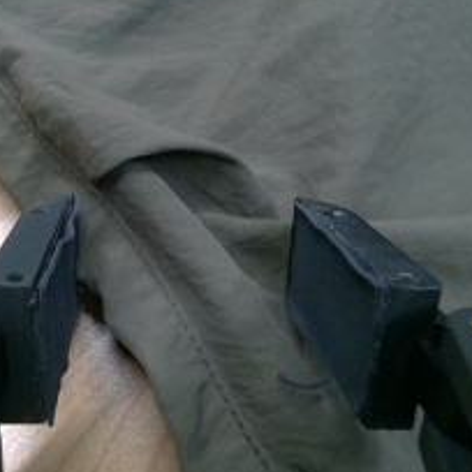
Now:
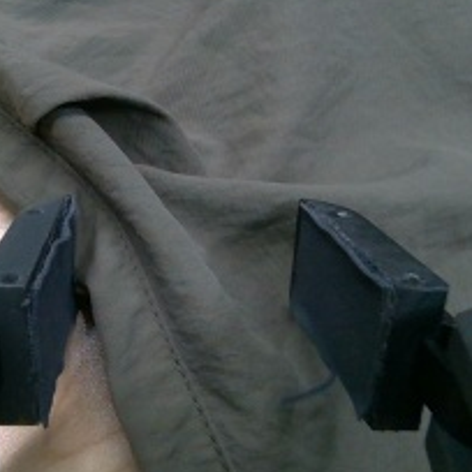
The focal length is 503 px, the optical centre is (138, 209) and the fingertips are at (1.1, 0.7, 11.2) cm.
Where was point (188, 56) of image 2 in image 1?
[252, 87]
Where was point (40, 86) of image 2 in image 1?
[109, 138]
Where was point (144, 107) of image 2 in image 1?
[214, 154]
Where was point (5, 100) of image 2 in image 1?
[70, 149]
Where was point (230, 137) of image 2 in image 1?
[299, 170]
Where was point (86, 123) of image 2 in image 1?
[156, 179]
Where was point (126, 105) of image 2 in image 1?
[195, 153]
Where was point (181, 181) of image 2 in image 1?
[252, 228]
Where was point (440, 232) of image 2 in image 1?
out of view
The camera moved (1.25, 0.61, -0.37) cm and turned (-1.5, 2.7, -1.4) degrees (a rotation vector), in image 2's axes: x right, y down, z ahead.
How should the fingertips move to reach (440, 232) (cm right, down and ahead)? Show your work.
Same point in image 1: out of view, so can't triangulate
Depth: about 11.0 cm
Right of the camera = (x - centre x) * depth / focal length = (440 - 138) * 11.0 / 503 = 6.6 cm
Down from the camera = (y - centre y) * depth / focal length = (232 - 209) * 11.0 / 503 = 0.5 cm
Offset = (right, down, depth) - fingertips = (6.6, 0.5, 11.0) - (1.1, 0.7, 11.2) = (5.5, -0.2, -0.2) cm
Between the fingers? no
